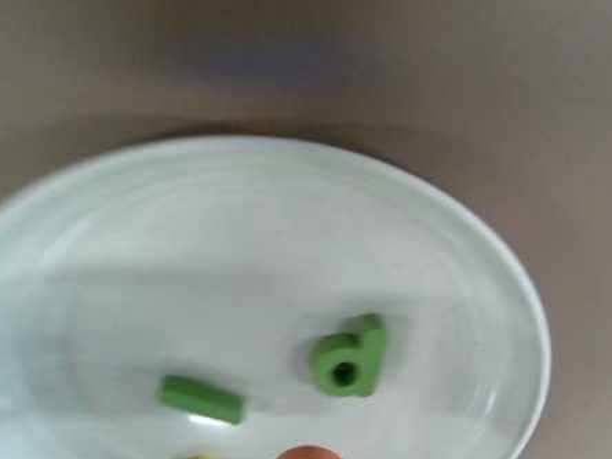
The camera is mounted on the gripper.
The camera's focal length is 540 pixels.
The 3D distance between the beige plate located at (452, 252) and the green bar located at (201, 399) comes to 4.0 inches.
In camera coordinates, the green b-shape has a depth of 7.3 inches.
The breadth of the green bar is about 0.5 inches.
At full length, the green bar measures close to 1.2 inches.
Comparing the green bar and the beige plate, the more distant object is the green bar.
